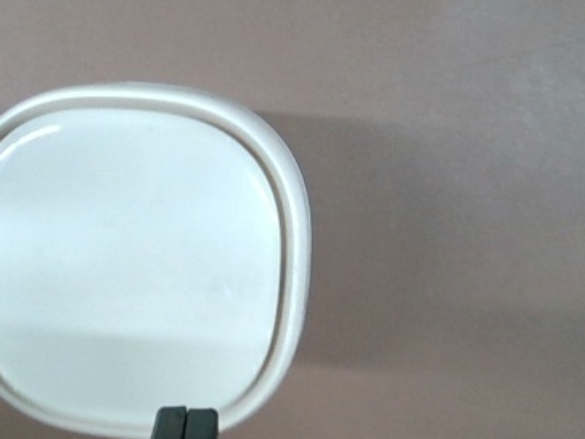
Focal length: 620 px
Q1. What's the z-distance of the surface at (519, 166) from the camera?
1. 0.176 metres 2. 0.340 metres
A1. 2

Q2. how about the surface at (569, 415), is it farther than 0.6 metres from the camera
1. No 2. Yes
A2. 1

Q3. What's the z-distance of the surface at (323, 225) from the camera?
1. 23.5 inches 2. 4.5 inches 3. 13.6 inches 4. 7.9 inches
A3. 3

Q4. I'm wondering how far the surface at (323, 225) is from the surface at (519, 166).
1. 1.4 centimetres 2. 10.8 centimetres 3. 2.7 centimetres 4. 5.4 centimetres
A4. 2

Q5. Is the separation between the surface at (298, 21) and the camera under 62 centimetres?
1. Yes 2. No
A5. 1

